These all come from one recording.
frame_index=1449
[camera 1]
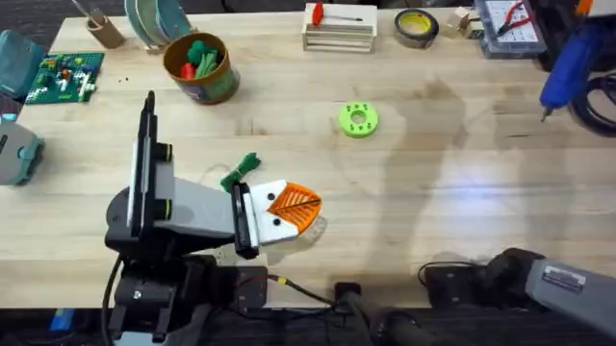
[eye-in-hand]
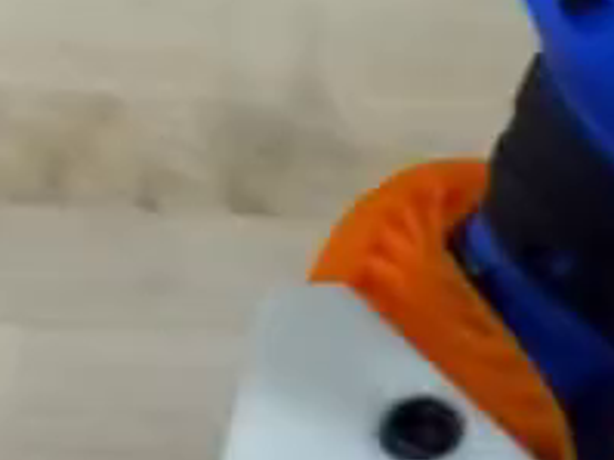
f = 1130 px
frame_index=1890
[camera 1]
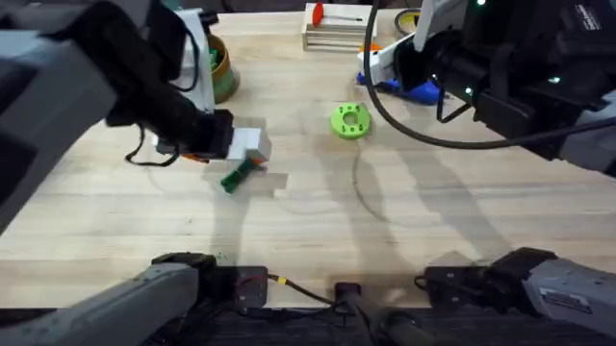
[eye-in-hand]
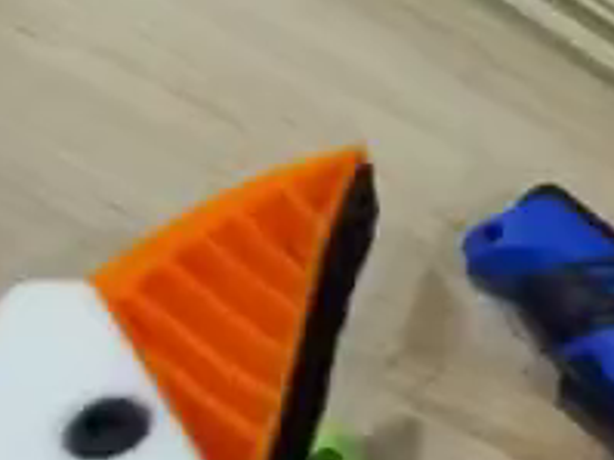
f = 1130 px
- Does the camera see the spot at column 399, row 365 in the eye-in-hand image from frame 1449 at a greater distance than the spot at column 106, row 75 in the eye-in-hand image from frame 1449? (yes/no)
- no
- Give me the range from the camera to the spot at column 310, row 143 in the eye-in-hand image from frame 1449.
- 46.1 cm or so.
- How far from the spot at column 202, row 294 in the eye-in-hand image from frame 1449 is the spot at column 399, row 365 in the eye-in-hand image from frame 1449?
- Roughly 30.7 cm in a straight line.
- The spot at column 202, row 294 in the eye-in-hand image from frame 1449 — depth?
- 45.9 cm or so.
